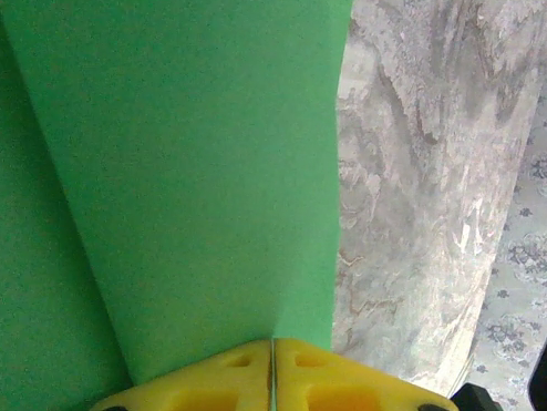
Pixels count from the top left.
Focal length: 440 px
Prompt: From this vantage point, how far off is point (101, 293)? Measure in centimeters. No need to be exact. Just the number.
Response: 6

Prompt: please estimate depth for point (24, 410)
Measure in centimeters. No need to be exact. Just the number.
Response: 6

Prompt: Who's farther from the camera here, point (351, 353) or point (174, 343)?
Response: point (351, 353)

Prompt: Quick one: depth of point (59, 403)? Measure in centimeters. No need to be exact. Just the number.
Response: 6

Prompt: So how far away from us is point (85, 129) in this picture? Measure in centimeters. No need to be exact. Just the number.
Response: 5

Prompt: the depth at point (292, 68)? Measure in centimeters. No need to be exact. Just the number.
Response: 7

